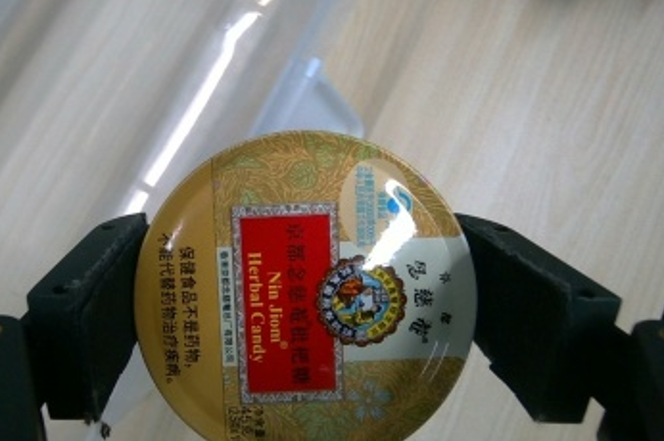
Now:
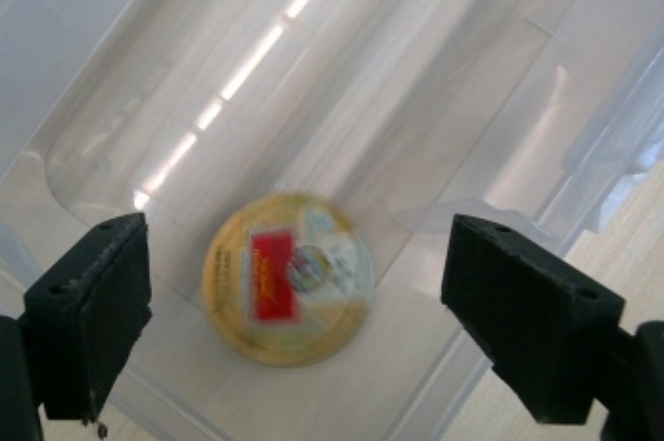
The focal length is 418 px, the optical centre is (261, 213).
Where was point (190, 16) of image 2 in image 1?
[16, 122]
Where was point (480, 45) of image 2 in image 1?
[250, 110]
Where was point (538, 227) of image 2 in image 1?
hidden
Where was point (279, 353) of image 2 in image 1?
hidden
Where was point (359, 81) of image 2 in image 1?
[156, 154]
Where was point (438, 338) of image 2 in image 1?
hidden
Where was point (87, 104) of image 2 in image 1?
out of view
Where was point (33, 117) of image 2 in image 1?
out of view
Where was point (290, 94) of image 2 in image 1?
[101, 173]
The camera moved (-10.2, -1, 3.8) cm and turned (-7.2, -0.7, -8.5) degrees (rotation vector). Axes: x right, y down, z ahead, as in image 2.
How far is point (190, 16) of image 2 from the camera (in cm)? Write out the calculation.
Same point in image 1: (16, 122)
Lens distortion: small
Corrected for the turn = (16, 122) rotated by (7.2, 0.7, 8.5) degrees = (33, 29)
Parallax in x = 33 − 190 = -157 px
Pixels from centre = 33 − 261 = -228 px
Depth = (focal length × move right − pixels from centre × move ahead) ÷ parallax = (418 × (-10.2) − (-228) × 3.8) ÷ (-157) = (-4263.6 − (-866.4)) ÷ (-157) = -3397.2 ÷ (-157) = 21.6 cm
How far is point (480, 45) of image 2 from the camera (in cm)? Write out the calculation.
Same point in image 1: (250, 110)
Lens distortion: small
Corrected for the turn = (250, 110) rotated by (7.2, 0.7, 8.5) degrees = (275, 52)
Parallax in x = 275 − 480 = -205 px
Pixels from centre = 275 − 261 = 14 px
Depth = (focal length × move right − pixels from centre × move ahead) ÷ parallax = (418 × (-10.2) − 14 × 3.8) ÷ (-205) = (-4263.6 − 53.2) ÷ (-205) = -4316.8 ÷ (-205) = 21.1 cm
